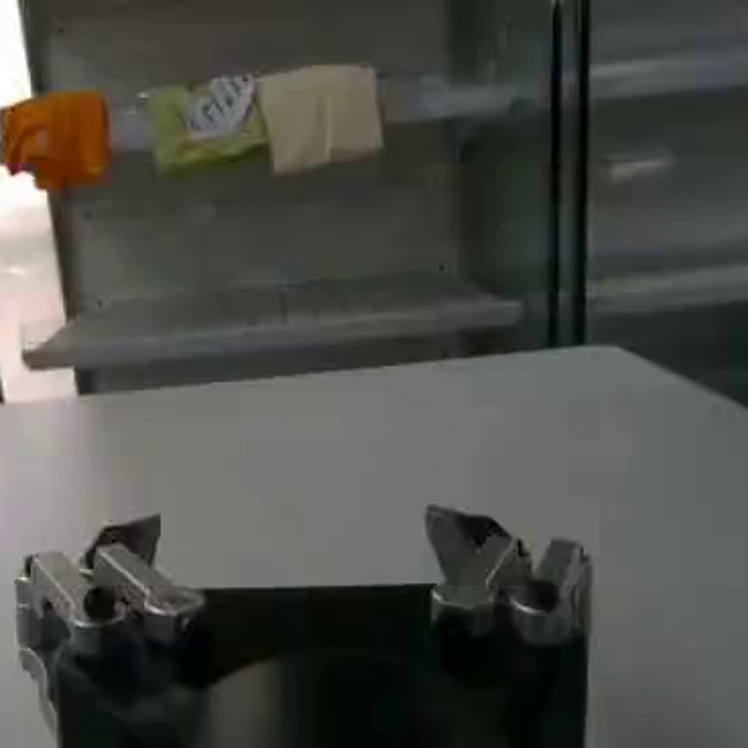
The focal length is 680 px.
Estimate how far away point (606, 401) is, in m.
0.517
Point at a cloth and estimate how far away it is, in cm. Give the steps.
Position in the image: (318, 100)
Edges: (268, 126), (377, 104)
Apparent size = √((377 − 268)² + (126 − 104)²) = 111 px
Physical size ≈ 18.4 cm
Distance = focal length × physical size ÷ apparent size = 680 × 18.4 ÷ 111 = 112.7 cm
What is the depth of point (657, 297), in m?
1.184
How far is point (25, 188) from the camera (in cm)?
169.1
